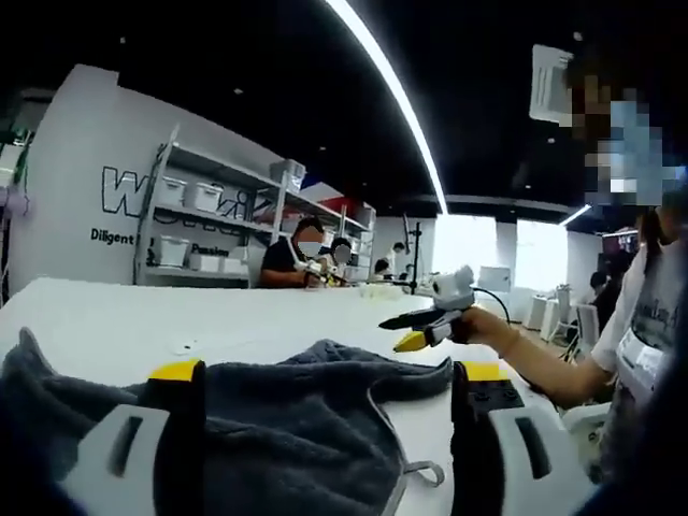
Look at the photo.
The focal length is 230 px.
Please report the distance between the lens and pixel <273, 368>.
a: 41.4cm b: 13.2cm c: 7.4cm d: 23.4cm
d
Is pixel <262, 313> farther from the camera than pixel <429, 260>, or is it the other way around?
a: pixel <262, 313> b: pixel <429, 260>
b
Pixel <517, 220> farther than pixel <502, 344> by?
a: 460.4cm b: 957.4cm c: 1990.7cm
a
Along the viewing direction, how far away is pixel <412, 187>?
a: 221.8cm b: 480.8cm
b
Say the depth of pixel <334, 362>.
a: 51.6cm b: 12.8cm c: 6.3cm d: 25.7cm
d
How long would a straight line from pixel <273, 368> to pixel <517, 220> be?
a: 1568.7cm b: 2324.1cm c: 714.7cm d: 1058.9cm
c
